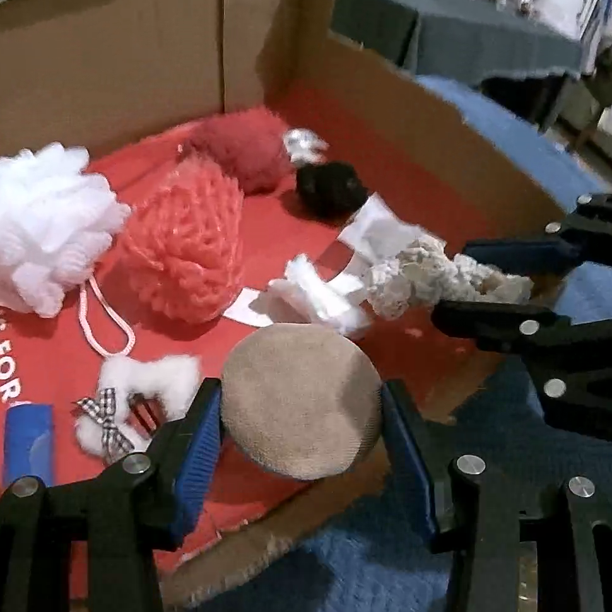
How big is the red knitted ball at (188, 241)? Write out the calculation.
Actual span ≈ 5.7 cm
Endpoints: (146, 200), (239, 292)
Span in the image = √((239 − 146)² + (292 − 200)²) = 131 px
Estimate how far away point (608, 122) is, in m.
1.536
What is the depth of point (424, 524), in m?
0.067
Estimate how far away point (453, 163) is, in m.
0.213
